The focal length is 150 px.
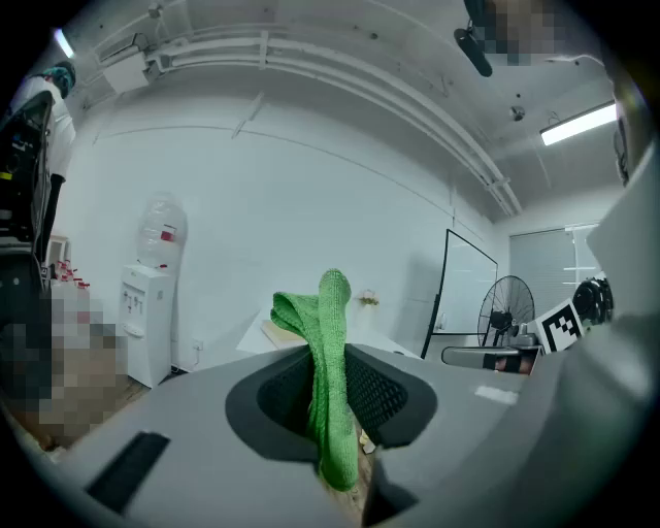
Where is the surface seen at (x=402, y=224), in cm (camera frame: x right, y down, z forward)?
(71.6, -39.3, 143.1)

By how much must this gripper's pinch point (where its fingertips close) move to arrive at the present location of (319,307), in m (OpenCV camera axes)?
(-0.016, -0.022, -0.001)

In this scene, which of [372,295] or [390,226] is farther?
[390,226]

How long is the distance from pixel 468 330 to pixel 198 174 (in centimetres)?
295.8

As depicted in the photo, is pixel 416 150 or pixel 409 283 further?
pixel 416 150

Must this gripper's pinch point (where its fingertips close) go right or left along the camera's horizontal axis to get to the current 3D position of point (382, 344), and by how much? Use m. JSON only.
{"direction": "right", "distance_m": 0.320}

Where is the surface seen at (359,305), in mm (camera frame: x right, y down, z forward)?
(243, 350, 1260)

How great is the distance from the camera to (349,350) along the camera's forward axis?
9.4 cm

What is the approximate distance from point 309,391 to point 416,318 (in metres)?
1.673

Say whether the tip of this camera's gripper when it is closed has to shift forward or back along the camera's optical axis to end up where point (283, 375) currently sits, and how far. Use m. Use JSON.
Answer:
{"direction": "back", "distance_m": 0.042}

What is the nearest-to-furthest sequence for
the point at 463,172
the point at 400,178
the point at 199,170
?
1. the point at 199,170
2. the point at 400,178
3. the point at 463,172

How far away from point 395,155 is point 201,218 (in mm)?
2015

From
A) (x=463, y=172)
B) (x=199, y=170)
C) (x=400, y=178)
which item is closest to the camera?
(x=199, y=170)

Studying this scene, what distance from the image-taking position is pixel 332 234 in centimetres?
123.3

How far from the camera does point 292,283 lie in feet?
3.713

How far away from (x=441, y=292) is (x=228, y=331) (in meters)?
1.718

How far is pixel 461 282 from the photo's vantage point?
1.216 meters

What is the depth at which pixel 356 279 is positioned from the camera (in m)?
1.265

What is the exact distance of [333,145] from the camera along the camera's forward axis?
1287 mm

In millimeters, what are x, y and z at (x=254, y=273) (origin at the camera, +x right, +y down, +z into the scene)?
(-554, 72, 1065)

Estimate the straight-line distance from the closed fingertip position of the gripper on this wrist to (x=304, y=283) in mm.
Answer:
1068

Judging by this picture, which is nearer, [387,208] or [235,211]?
[235,211]

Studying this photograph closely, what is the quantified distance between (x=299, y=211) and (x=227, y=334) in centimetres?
109.8

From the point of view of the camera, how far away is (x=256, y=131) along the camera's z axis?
1102 millimetres

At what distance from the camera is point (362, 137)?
1382 mm

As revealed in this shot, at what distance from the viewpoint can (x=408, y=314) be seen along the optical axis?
4.603 feet

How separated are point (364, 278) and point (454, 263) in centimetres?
85.1
